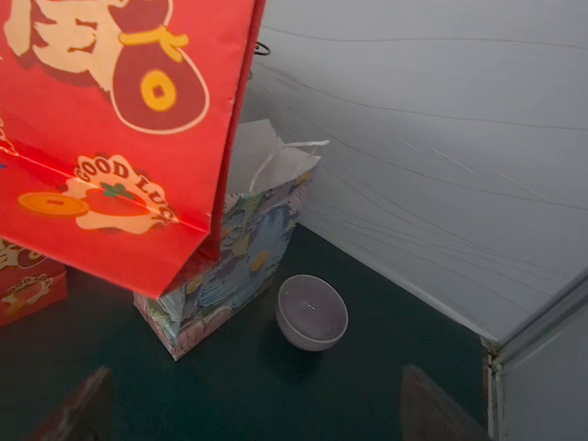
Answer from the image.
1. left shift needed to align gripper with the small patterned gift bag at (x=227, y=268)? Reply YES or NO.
YES
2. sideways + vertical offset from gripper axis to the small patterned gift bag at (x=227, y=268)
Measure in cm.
left 3.5 cm and down 18.6 cm
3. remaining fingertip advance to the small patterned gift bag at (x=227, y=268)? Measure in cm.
29.2 cm
